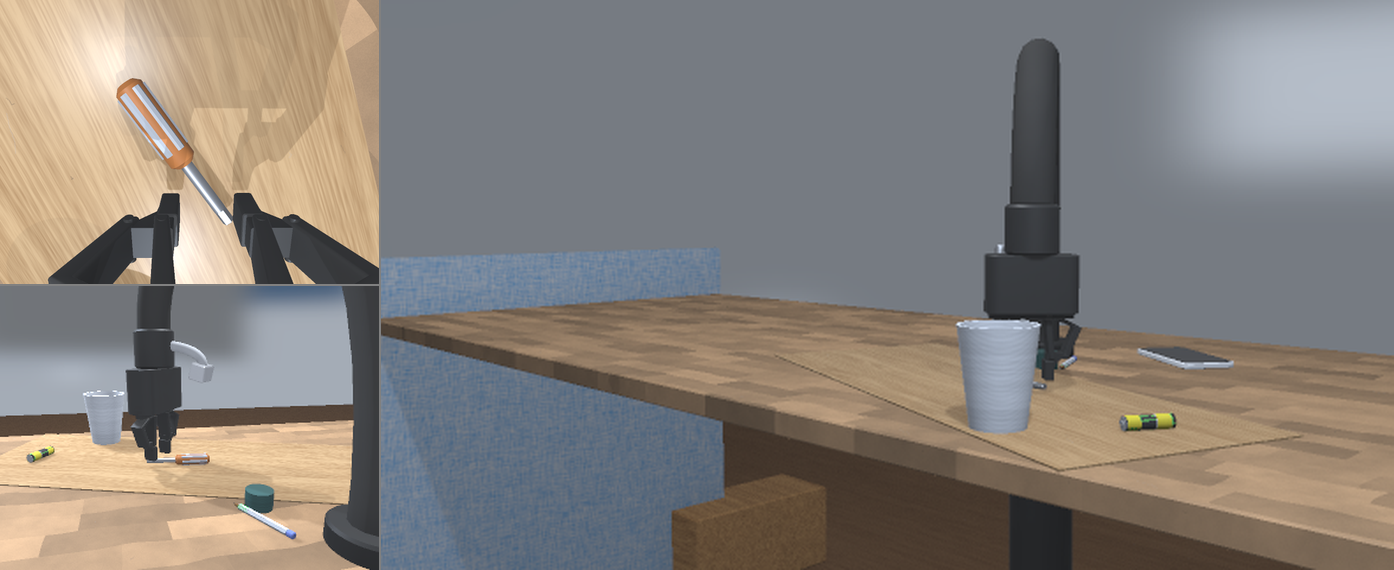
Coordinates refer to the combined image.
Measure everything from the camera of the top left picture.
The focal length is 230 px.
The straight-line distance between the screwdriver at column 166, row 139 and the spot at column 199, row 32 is 61 mm.
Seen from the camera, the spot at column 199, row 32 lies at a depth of 126 mm.
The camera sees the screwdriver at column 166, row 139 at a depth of 121 mm.
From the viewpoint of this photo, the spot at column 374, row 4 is 124 mm away.
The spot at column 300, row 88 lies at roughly 132 mm from the camera.
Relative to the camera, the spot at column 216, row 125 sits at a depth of 137 mm.
